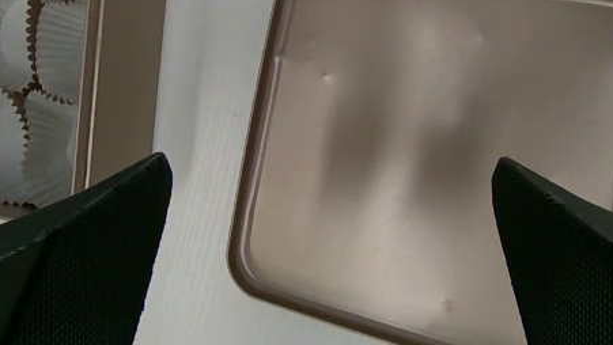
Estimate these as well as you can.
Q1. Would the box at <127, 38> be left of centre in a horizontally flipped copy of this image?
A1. no

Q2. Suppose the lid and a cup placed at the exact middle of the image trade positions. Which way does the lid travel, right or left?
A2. left

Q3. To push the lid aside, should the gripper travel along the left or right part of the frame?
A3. right

